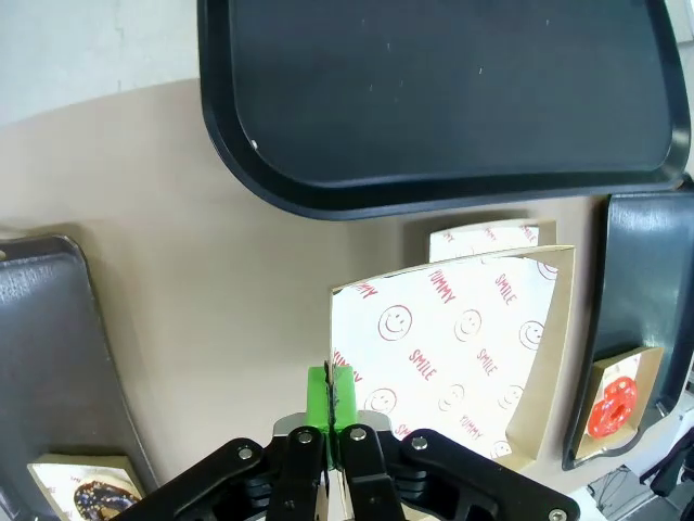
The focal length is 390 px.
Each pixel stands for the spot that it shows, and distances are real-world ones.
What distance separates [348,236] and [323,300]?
0.06m

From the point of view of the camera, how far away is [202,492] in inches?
3.07

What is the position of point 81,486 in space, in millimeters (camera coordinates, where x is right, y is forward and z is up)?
(-278, 297, -232)

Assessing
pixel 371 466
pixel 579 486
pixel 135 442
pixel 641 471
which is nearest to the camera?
pixel 371 466

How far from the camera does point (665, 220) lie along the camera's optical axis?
1.259ft

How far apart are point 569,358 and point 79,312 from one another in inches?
20.25

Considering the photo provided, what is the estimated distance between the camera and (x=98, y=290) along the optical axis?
0.29 metres

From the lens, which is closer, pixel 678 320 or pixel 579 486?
pixel 678 320

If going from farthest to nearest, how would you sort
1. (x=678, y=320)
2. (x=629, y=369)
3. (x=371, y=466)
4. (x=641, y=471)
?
(x=641, y=471)
(x=678, y=320)
(x=629, y=369)
(x=371, y=466)

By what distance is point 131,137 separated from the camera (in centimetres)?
26.9

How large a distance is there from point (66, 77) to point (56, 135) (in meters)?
0.05

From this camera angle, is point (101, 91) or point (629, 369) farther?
point (629, 369)

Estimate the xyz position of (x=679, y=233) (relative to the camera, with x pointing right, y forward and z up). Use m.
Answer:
(0.453, 0.396, 0.043)

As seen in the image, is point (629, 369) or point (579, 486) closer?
point (629, 369)

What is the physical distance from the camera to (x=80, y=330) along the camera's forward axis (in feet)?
0.96

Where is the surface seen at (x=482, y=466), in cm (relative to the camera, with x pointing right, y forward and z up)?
(3.3, 8.3, -4.9)

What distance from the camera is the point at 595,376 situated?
0.39 m

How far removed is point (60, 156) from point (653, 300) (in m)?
0.68

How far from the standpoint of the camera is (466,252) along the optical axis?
13.19 inches

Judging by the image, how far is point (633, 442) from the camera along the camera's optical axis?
1.479 ft

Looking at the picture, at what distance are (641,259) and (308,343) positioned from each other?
1.328ft

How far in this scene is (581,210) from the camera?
358 millimetres

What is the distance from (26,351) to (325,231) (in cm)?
31.5
